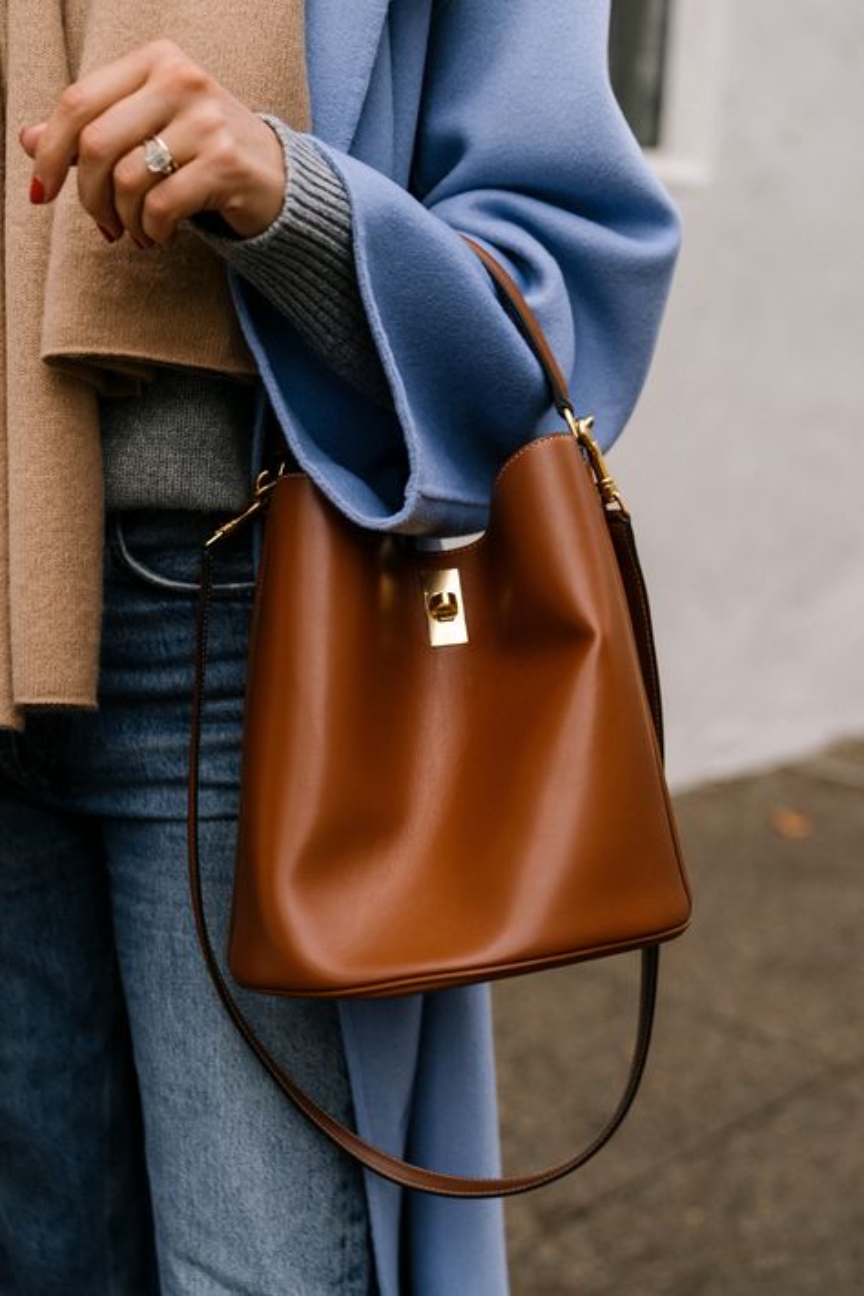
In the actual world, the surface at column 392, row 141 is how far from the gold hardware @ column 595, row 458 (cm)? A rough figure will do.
Estimated: 21 cm.

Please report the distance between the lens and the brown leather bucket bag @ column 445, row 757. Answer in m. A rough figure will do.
1.23 m, roughly.

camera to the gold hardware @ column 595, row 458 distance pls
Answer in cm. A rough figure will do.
Around 125 cm.

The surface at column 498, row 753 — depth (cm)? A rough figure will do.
123 cm or so.

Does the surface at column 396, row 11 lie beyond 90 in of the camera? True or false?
false

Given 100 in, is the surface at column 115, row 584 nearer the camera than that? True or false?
true

